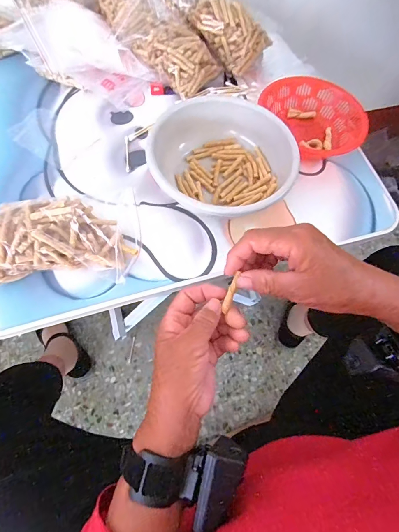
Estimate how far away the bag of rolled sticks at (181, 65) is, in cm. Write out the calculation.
Endpoints: (151, 29), (206, 85)
Real size ~ 13.0 cm
Apparent size = sqrt((206 - 151)**2 + (85 - 29)**2) = 78 px
Focal length ~ 320 px
Distance from the camera = focal length * real size / apparent size = 320 * 13.0 / 78 = 53.3 cm
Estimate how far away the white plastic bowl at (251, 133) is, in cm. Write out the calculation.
Endpoints: (145, 153), (299, 153)
Real size ~ 21.2 cm
Apparent size = 299 - 145 = 154 px
Distance from the camera = focal length * real size / apparent size = 320 * 21.2 / 154 = 44.1 cm
